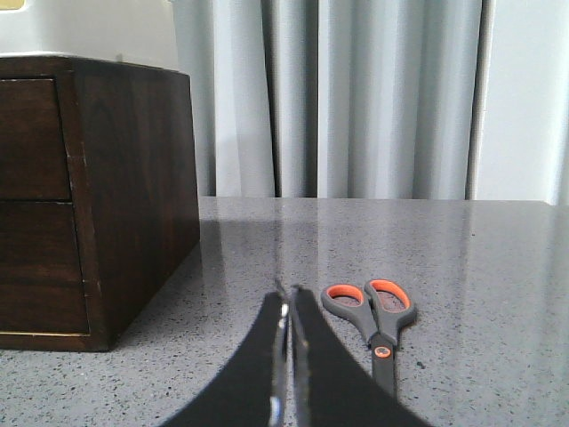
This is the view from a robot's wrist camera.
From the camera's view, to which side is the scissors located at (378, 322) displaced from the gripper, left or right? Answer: Right.
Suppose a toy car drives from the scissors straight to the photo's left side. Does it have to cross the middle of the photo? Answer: Yes.
